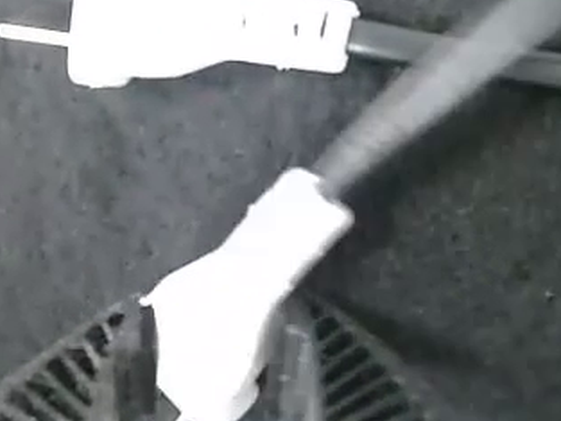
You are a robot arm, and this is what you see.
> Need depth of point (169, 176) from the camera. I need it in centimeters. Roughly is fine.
Roughly 15 cm.
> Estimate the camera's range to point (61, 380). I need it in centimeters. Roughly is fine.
Roughly 11 cm.
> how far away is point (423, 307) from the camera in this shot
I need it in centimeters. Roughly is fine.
Roughly 13 cm.
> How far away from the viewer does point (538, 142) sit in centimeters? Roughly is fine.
Roughly 12 cm.
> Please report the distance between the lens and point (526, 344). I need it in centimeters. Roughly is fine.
Roughly 13 cm.
